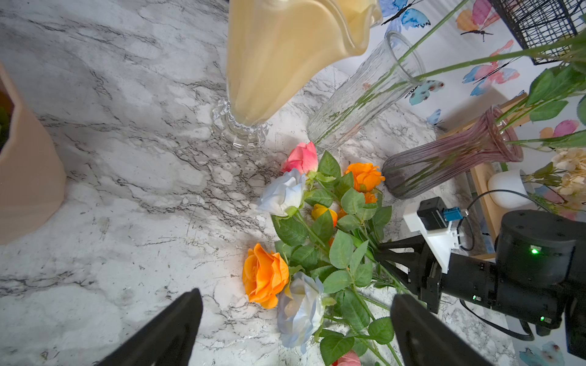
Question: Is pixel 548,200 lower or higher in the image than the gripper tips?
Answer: In the image, pixel 548,200 appears higher than the gripper tips.

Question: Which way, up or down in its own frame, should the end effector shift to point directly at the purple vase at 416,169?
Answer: It's down in the gripper's frame.

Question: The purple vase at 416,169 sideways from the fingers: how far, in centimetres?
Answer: About 24.2cm right.

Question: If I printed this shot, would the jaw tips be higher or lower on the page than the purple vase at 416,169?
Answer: In the shot, the jaw tips appear lower than the purple vase at 416,169.

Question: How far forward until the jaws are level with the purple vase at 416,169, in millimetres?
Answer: Approximately 320mm.

